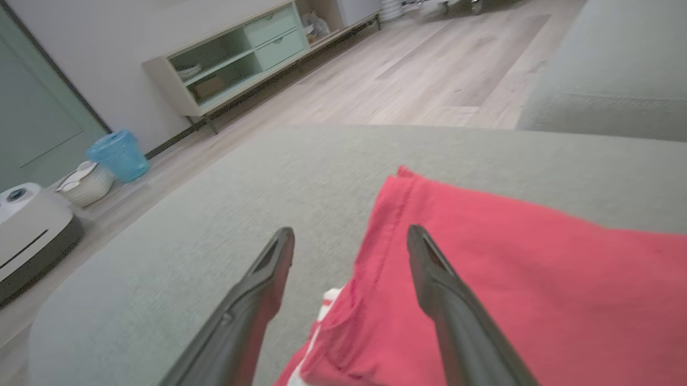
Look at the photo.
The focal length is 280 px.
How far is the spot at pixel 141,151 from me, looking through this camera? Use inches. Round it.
74 inches
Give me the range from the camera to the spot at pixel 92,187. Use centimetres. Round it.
164 centimetres
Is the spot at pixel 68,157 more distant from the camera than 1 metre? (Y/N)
Y
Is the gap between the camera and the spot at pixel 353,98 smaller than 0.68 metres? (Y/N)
N
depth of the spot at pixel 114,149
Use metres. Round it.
1.61 metres
